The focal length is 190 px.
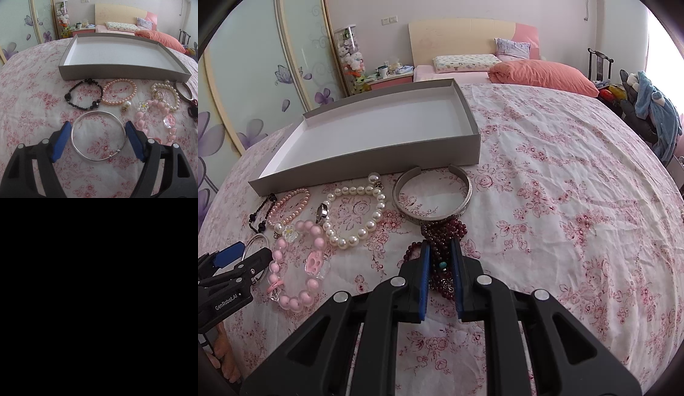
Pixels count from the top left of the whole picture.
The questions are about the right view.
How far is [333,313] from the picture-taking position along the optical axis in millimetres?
52

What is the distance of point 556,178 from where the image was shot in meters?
0.162

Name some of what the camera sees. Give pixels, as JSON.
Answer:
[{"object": "dark red bead bracelet", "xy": [444, 225]}]

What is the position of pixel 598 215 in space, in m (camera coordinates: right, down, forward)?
(0.146, 0.017, 0.127)

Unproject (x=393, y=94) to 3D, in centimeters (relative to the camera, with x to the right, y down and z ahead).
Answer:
(-8.6, -18.9, 29.8)

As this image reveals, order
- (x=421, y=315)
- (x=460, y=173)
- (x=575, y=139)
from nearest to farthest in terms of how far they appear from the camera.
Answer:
(x=421, y=315)
(x=460, y=173)
(x=575, y=139)

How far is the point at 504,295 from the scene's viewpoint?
0.065 meters

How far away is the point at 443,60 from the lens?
145.2 centimetres

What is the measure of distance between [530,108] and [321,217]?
330 millimetres

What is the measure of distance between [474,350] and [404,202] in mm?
126

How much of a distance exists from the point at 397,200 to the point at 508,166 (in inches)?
4.37

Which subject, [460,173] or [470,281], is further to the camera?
[460,173]

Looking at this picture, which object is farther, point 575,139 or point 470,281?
point 575,139

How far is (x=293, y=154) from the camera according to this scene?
0.245m

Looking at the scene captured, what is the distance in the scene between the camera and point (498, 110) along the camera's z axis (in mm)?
260

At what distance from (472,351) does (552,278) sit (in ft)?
0.234

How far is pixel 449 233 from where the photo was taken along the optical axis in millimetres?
128

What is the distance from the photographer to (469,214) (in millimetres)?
146
